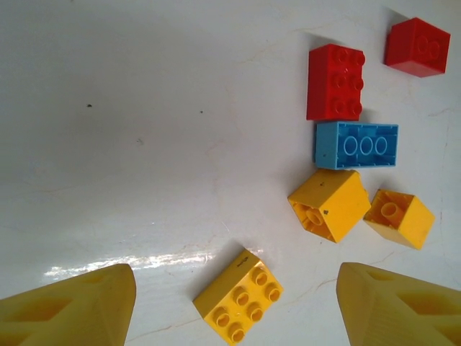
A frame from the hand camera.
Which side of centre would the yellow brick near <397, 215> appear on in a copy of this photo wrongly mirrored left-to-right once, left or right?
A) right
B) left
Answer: B
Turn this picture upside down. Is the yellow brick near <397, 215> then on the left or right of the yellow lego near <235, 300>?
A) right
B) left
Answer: B
